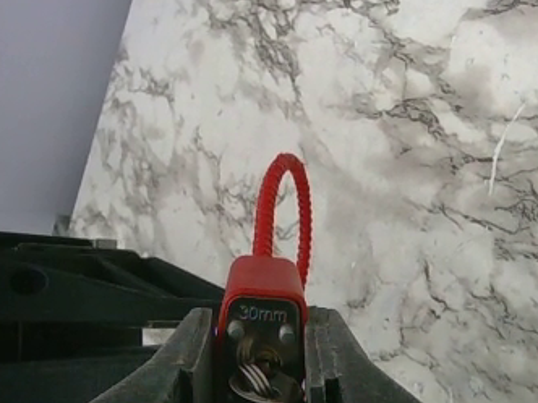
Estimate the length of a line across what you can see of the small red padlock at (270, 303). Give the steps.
True size ~ 1.8 cm
Edges: (220, 302), (305, 304)
Size in pixels = sqrt((305 - 220)**2 + (304 - 302)**2) = 85 px
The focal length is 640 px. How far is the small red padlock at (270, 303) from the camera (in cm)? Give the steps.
Distance = focal length * true size / size in pixels = 640 * 1.8 / 85 = 13.6 cm
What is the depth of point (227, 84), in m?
0.485
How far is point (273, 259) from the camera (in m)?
0.156
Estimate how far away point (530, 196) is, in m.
0.263
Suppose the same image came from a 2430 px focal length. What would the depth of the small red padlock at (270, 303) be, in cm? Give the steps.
Distance = focal length * true size / size in pixels = 2430 * 1.8 / 85 = 51.5 cm
